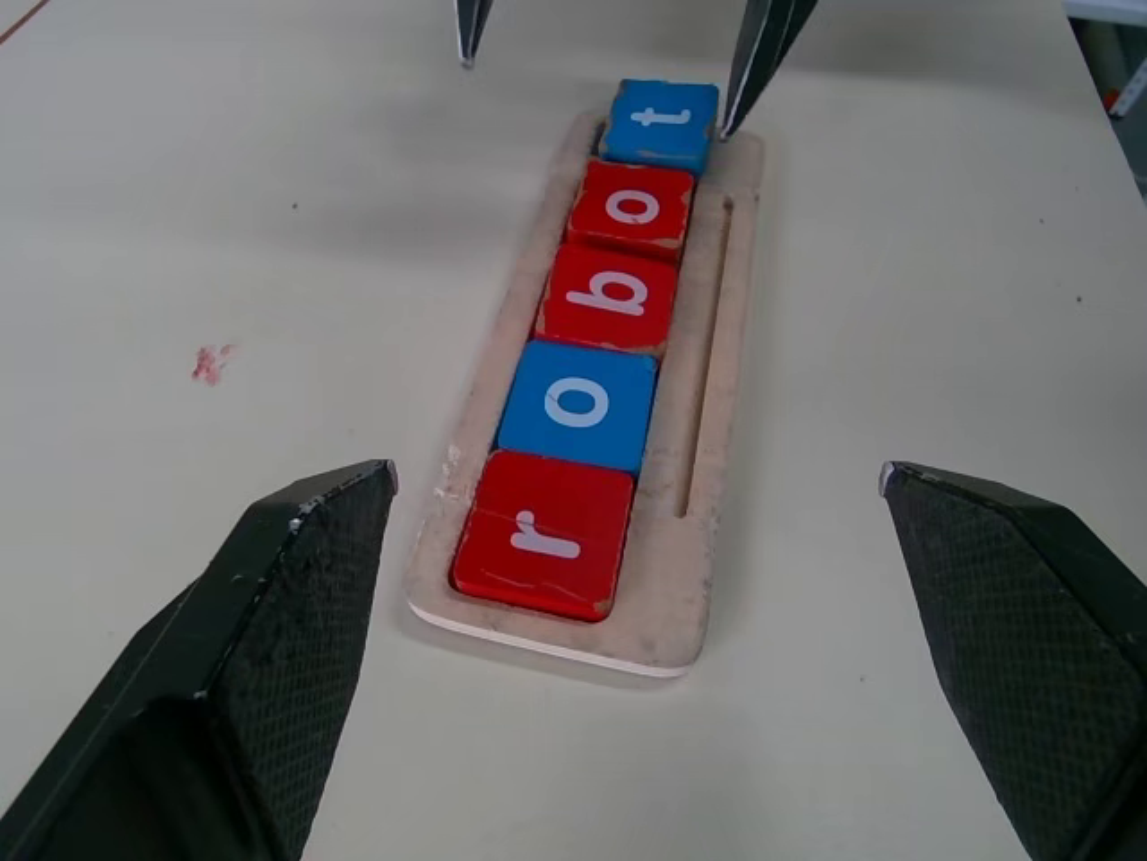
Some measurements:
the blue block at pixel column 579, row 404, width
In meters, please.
0.031 m
